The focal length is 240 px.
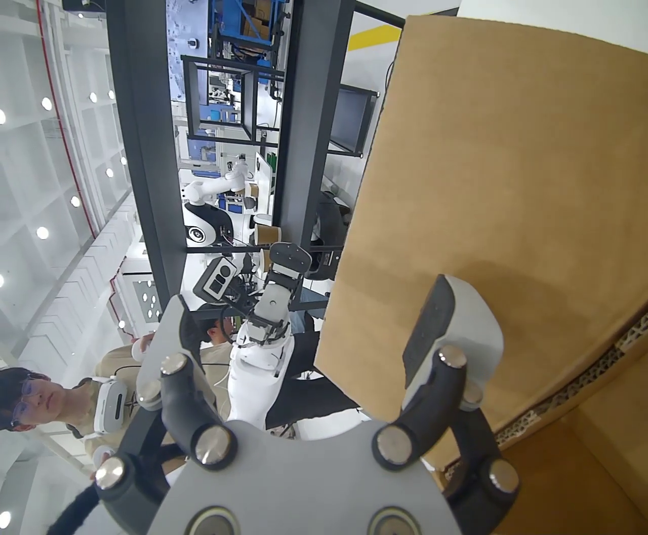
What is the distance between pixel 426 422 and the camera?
6.1 centimetres

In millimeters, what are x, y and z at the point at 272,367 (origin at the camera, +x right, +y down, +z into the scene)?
(-81, 178, 454)

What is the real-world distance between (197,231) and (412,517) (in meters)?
1.704

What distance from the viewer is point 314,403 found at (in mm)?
978

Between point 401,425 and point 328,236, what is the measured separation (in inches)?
57.05

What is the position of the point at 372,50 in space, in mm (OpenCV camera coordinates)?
(355, -1388, 1434)

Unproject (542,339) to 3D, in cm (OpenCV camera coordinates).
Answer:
(9.1, 2.7, 9.4)

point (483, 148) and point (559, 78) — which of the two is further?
point (483, 148)

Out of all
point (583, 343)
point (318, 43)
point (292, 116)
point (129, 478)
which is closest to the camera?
point (129, 478)

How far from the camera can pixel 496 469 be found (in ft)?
0.198

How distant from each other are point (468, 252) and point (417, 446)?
0.257 ft

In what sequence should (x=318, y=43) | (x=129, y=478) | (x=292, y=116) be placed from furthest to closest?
1. (x=292, y=116)
2. (x=318, y=43)
3. (x=129, y=478)

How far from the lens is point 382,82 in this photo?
1376 mm

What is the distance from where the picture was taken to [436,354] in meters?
0.072

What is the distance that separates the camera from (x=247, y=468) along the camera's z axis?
0.056 meters

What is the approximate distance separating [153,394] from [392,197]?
13.1 cm

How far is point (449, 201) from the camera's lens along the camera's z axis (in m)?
0.103

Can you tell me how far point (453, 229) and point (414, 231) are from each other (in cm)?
1.8

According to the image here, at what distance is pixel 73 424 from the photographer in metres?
0.732

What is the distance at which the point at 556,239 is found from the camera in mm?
82

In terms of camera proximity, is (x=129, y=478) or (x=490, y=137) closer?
(x=129, y=478)

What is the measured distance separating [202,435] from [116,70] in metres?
0.514

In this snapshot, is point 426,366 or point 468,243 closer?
point 426,366
